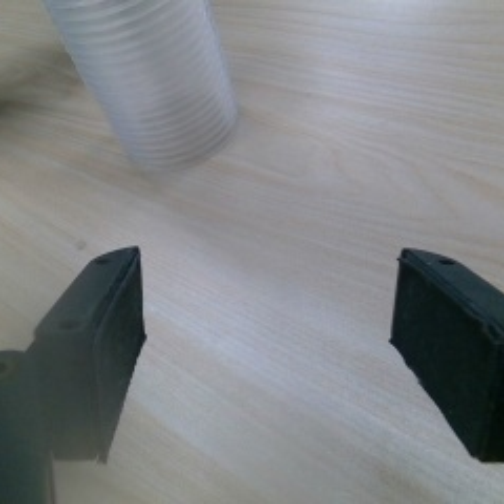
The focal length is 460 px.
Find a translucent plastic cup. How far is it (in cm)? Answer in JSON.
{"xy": [141, 43], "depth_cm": 19.5}
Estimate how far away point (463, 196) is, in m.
0.19
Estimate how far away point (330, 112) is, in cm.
23.9
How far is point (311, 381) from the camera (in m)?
0.16
